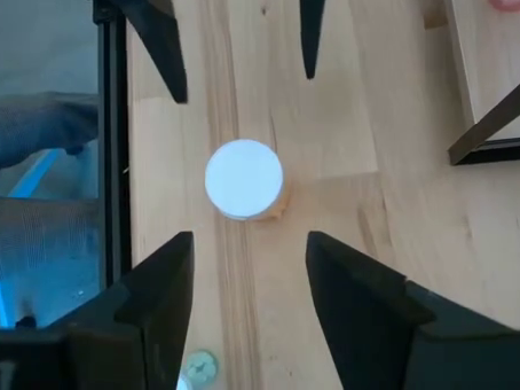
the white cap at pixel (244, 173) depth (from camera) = 213 millimeters
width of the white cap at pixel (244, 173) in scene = 45 millimeters
